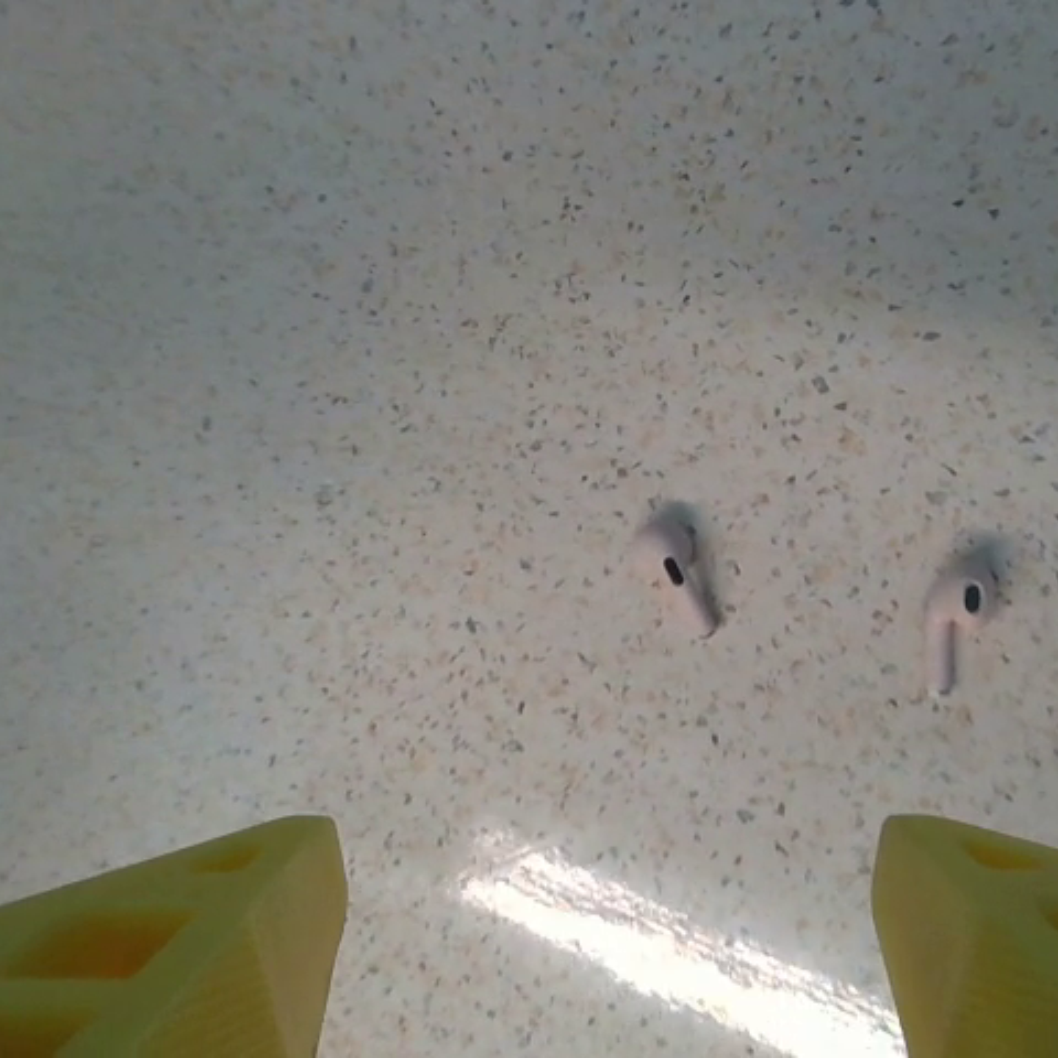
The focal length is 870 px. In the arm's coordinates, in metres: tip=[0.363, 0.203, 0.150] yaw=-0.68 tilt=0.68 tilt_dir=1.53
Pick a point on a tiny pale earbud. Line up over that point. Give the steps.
Tiny pale earbud: pixel (662, 549)
Going straight down, the gripper lands at: (839, 708)
Offset right in the image ≈ -0.042 m
Offset up in the image ≈ 0.041 m
Image right, in the arm's axes = (cos(yaw), sin(yaw)) = (cos(-0.68), sin(-0.68)) = (0.778, -0.629)
Image up, in the arm's axes = (-sin(yaw), cos(yaw)) = (0.629, 0.778)
Move = offset right × image right + offset up × image up = -0.042 × (0.778, -0.629) + 0.041 × (0.629, 0.778) = (-0.007, 0.058) m
New position = tip + move = (0.363, 0.203) + (-0.007, 0.058) = (0.356, 0.261) m
Length of the move = √((-0.007)² + 0.058²) = 0.058 m
Already lined up (within 0.02 m)? 0.058 ≥ 0.02, so no
